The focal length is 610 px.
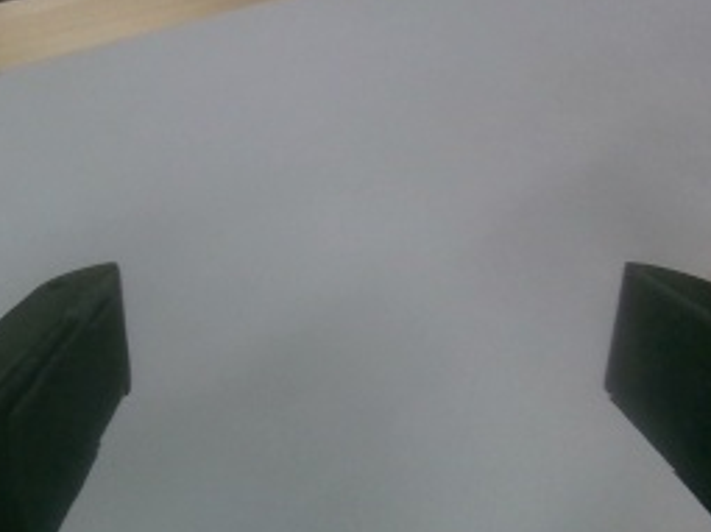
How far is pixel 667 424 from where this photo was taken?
0.088 metres

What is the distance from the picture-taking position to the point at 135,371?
19.9cm

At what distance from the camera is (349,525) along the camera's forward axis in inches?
7.12

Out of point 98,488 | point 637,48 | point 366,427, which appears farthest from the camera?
point 637,48

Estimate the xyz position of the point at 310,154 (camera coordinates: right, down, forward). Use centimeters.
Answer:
(-2.1, -5.2, 27.9)

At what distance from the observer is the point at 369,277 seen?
0.240 metres

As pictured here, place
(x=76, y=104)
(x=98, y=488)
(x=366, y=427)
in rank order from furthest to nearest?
(x=76, y=104)
(x=366, y=427)
(x=98, y=488)

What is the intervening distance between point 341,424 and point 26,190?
160 mm

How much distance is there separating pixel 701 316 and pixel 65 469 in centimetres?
8.3

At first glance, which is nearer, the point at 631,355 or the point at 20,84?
the point at 631,355

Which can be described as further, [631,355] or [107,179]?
[107,179]

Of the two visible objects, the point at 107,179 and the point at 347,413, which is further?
the point at 107,179

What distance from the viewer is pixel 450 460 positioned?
0.655 feet

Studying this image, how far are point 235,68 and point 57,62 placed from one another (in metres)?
0.090

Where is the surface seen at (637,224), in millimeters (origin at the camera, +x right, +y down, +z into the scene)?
(126, -19, 283)

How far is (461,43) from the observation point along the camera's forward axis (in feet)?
1.170

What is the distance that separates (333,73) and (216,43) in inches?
2.62

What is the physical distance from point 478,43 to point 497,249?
15.9cm

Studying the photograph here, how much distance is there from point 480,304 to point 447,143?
95 mm

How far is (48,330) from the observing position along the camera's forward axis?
72 millimetres

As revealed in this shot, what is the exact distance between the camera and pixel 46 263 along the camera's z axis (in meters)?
0.219

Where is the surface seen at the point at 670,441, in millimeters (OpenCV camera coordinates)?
(43, 24, 88)

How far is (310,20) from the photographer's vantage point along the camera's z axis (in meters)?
0.349
